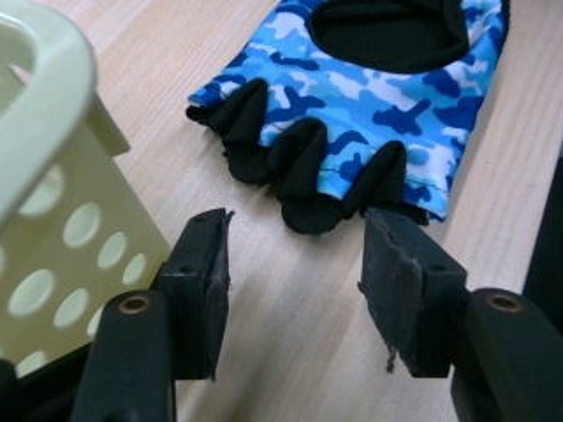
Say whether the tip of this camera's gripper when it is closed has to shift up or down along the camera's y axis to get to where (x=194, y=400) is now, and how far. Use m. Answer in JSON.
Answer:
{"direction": "down", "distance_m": 0.047}

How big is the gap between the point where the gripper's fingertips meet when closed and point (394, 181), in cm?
3.3

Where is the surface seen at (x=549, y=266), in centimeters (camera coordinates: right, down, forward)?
(15.5, 3.2, 22.5)

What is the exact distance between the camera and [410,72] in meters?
0.121

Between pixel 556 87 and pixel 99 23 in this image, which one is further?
pixel 99 23

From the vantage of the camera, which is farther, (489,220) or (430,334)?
(489,220)

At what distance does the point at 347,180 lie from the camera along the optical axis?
115 mm

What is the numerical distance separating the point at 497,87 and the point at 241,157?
0.354ft

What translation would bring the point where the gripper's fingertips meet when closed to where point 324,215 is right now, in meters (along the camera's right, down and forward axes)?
(0.008, -0.006, 0.007)

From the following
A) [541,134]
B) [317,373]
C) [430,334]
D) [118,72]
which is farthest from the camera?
[118,72]

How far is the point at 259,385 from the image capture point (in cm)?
11.0

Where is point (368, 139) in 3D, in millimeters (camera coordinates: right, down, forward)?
(26, -22, 118)

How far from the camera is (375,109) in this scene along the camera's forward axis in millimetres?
120

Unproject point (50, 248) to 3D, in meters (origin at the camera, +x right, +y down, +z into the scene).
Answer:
(-0.042, 0.007, 0.067)

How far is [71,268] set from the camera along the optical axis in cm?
7.5

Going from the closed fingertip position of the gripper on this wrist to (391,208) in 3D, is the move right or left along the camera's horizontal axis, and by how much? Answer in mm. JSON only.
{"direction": "right", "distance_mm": 25}

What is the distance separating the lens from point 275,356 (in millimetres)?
114

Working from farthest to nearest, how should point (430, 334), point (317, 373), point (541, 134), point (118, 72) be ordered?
1. point (118, 72)
2. point (541, 134)
3. point (317, 373)
4. point (430, 334)

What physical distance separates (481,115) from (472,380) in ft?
0.384

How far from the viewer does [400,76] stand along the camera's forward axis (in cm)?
12.1

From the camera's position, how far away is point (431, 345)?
7.1 cm

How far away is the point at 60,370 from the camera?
59mm

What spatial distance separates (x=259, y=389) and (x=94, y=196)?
0.072 meters

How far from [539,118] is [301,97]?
3.76 inches

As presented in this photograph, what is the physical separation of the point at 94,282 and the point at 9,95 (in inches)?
1.75

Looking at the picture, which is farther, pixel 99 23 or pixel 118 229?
pixel 99 23
